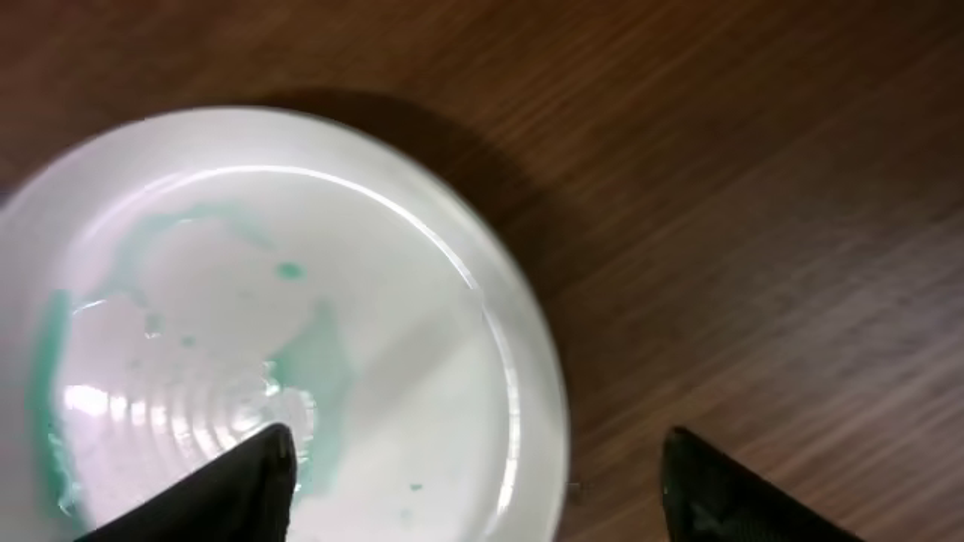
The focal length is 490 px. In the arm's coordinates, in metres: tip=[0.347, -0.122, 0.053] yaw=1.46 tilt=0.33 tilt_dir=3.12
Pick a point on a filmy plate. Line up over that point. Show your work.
Filmy plate: at (288, 331)
Going straight down, the gripper lands at: (483, 364)
Error right in the image ≈ -0.062 m
Error up in the image ≈ 0.008 m
Image right, in the arm's axes = (cos(yaw), sin(yaw)) = (cos(1.46), sin(1.46)) = (0.111, 0.994)
Image up, in the arm's axes = (-sin(yaw), cos(yaw)) = (-0.994, 0.111)
Move = error right × image right + error up × image up = -0.062 × (0.111, 0.994) + 0.008 × (-0.994, 0.111) = (-0.015, -0.061) m
Goal = tip + move = (0.347, -0.122) + (-0.015, -0.061) = (0.332, -0.183) m
Distance to move = √((-0.015)² + (-0.061)²) = 0.063 m
Lined up already (within 0.02 m)? 0.063 ≥ 0.02, so no
